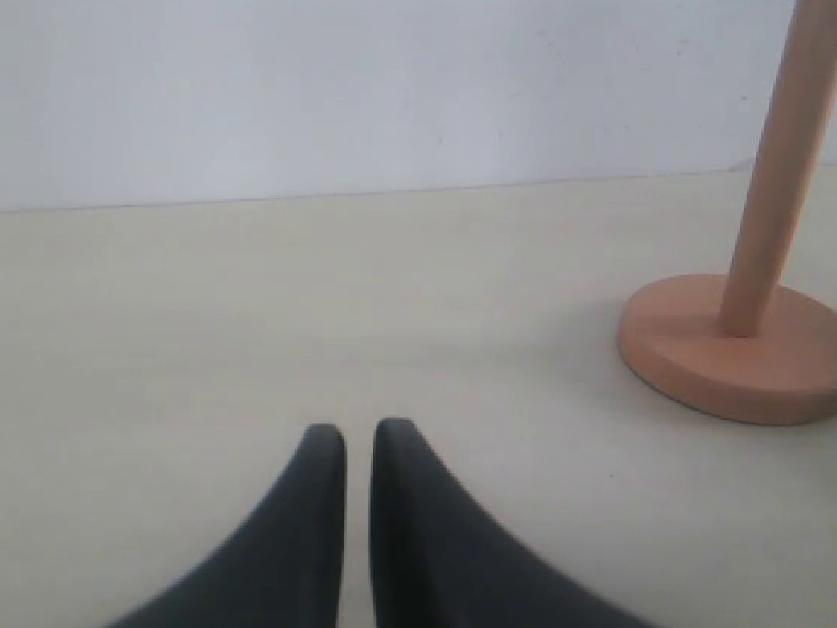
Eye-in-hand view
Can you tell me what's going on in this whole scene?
Two dark gripper fingers reach in from the bottom over a plain, pale surface with a whitish wall behind it. On the right is a reddish-brown stand with a thick round base and a post that runs out of the top of the picture. The rest of the surface is empty, and the gripper isn't holding anything.

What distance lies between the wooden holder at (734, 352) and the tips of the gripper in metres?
0.364

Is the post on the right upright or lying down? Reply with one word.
Upright

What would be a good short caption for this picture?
Round-based brown stand on a bare surface

